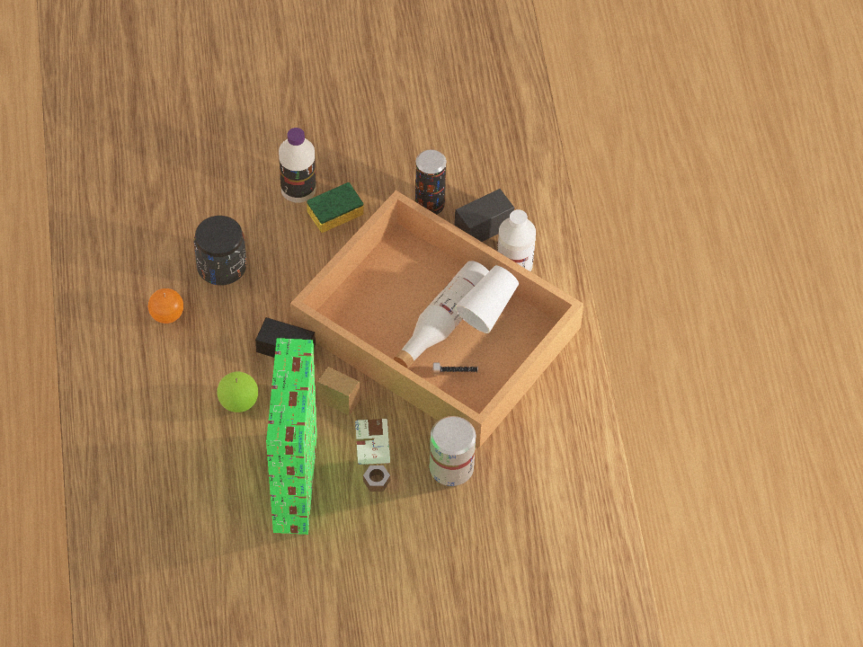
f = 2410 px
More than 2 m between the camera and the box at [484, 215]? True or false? true
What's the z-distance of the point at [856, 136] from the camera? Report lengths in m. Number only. 5.54
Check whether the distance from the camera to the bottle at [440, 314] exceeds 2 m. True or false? true
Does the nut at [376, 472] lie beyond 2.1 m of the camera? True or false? true
